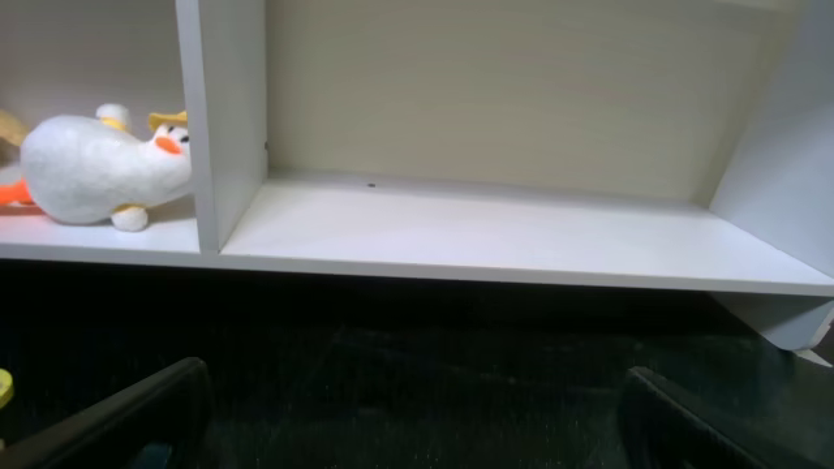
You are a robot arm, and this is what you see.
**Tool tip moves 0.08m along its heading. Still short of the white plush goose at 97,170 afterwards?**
yes

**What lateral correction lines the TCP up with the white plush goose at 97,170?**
Something like 227mm left.

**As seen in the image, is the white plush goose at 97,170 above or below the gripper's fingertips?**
The white plush goose at 97,170 appears above the gripper's fingertips in the image.

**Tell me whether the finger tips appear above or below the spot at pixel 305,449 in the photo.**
In the photo, the finger tips are above the spot at pixel 305,449.

